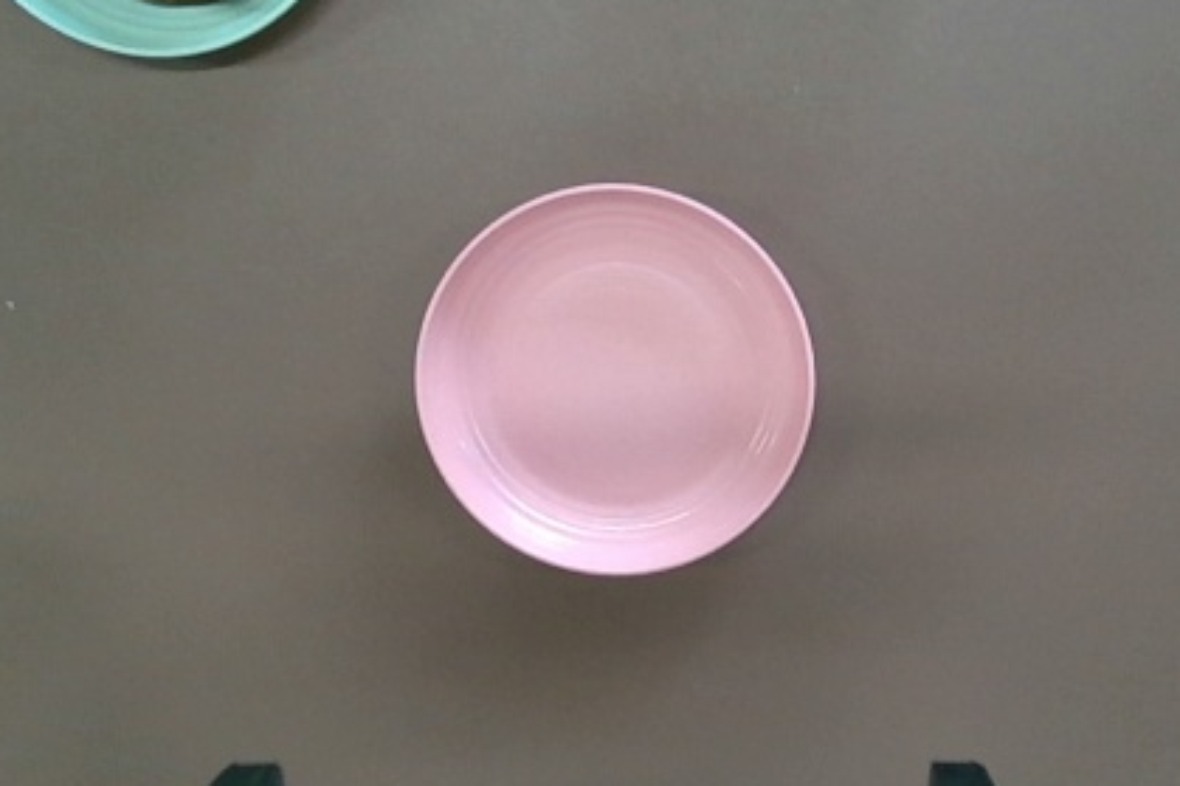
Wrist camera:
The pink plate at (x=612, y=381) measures 0.20 metres across.
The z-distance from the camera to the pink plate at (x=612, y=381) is 0.56 metres.
